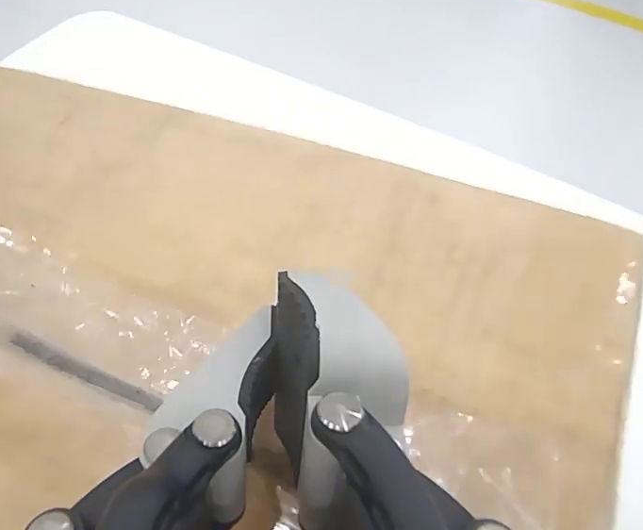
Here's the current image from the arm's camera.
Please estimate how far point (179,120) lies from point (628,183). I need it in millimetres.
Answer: About 1408 millimetres.
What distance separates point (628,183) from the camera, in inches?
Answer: About 50.4 inches.
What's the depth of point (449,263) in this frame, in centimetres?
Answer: About 15.3 centimetres.
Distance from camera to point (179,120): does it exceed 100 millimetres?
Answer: Yes.
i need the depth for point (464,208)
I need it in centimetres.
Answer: About 16.9 centimetres.
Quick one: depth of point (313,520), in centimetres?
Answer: About 8.8 centimetres.
